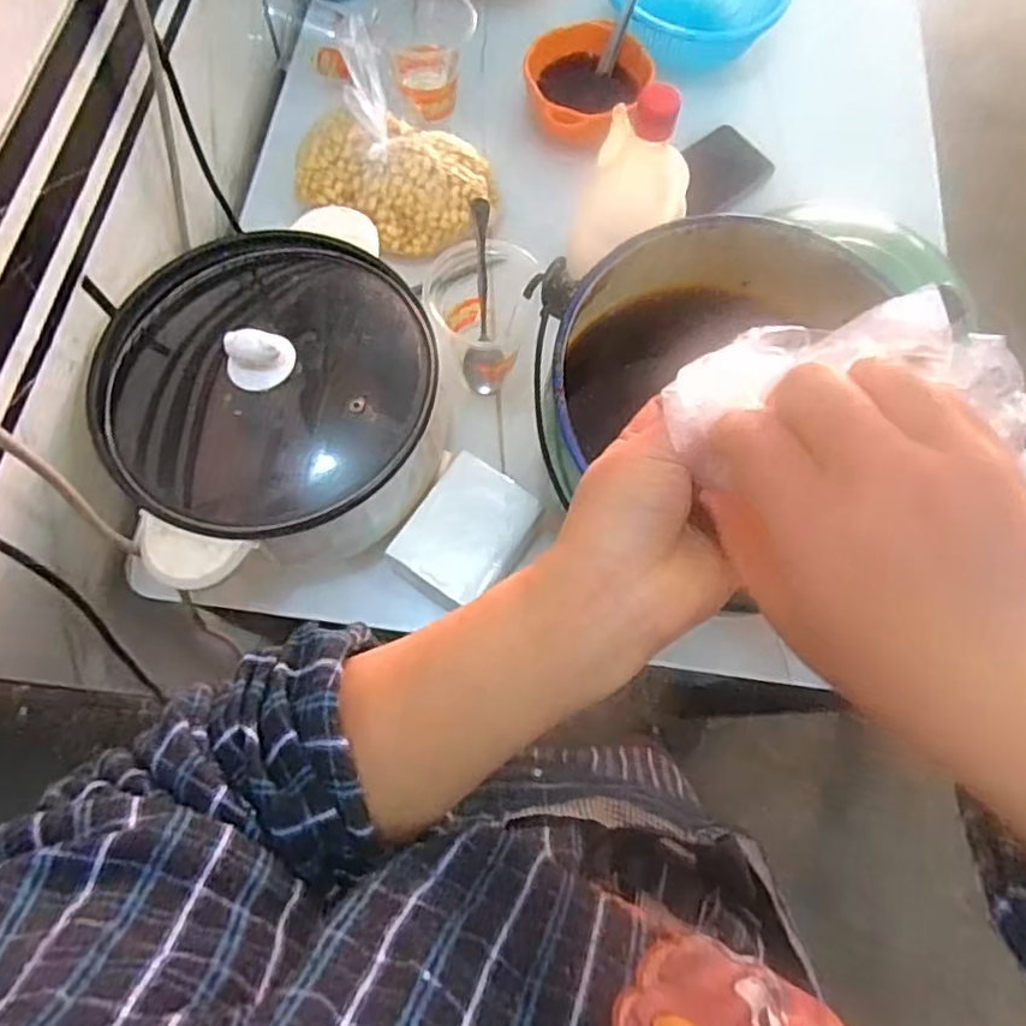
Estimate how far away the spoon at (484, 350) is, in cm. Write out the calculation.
Opposite edges: (488, 201), (479, 394)
True span across the line of sight ≈ 15.6 cm
Span in the image = √((488 - 479)² + (394 - 201)²) = 193 px
Focal length ≈ 720 px
Depth = focal length · true span / span in the image = 720 · 15.6 / 193 = 58.2 cm
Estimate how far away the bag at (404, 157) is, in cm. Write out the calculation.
Opposite edges: (336, 41), (491, 217)
True span across the line of sight ≈ 21.3 cm
Span in the image = √((491 - 336)² + (217 - 41)²) = 235 px
Depth = focal length · true span / span in the image = 720 · 21.3 / 235 = 65.3 cm
